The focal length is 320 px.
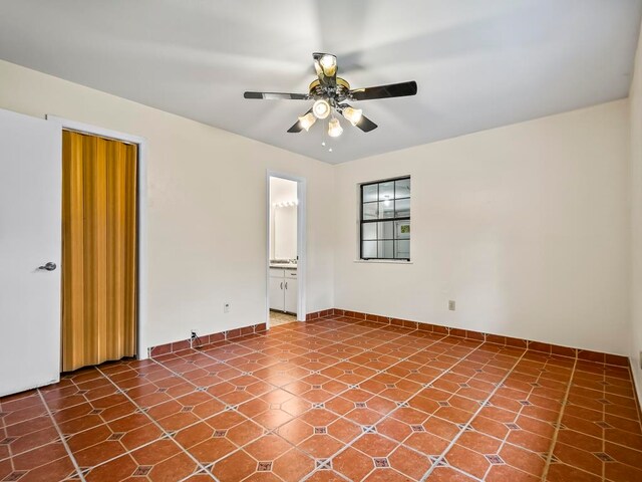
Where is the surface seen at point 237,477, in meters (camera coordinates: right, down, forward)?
(-0.41, 1.15, 1.55)

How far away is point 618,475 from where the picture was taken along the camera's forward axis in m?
1.59

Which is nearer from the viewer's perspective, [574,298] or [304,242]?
[574,298]

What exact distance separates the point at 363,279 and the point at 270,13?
379 centimetres

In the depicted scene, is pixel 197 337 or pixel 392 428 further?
pixel 197 337

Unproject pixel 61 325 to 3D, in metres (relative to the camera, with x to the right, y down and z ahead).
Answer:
(-2.23, 0.73, 2.74)

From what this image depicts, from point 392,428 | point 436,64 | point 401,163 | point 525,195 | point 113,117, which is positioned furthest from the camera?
point 401,163

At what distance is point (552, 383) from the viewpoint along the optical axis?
8.75ft

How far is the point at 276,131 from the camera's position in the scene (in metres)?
3.86

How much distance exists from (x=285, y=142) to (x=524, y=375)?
3.68m

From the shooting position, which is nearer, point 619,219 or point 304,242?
point 619,219

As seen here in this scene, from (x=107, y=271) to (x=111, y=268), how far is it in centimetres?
4

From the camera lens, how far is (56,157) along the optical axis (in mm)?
2602

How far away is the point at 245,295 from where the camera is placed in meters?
4.12

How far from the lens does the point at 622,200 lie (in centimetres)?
304

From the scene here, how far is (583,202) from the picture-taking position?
3227 mm

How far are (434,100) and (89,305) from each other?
3.74m

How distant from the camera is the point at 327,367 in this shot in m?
3.02

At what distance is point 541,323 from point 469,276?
33.9 inches

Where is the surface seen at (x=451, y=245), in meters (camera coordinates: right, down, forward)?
(1.69, 0.06, 4.11)

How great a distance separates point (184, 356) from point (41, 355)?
3.77 ft

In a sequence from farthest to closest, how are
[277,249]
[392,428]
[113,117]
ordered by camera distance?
1. [277,249]
2. [113,117]
3. [392,428]

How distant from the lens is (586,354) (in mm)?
3193
